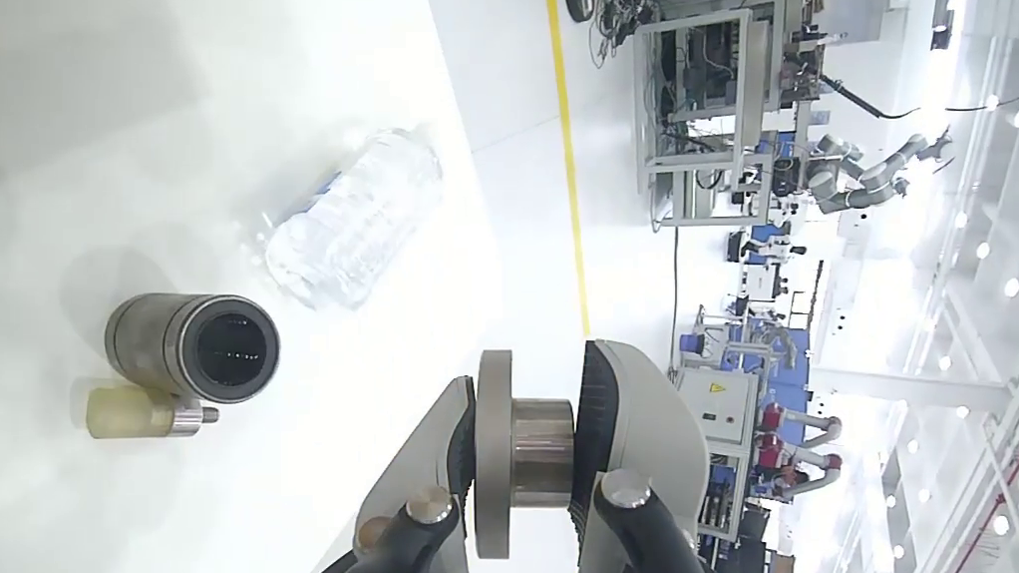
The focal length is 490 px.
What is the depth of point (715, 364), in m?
4.674
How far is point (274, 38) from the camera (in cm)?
29.1
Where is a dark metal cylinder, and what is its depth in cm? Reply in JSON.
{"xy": [216, 349], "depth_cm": 23.5}
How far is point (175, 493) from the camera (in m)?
0.272
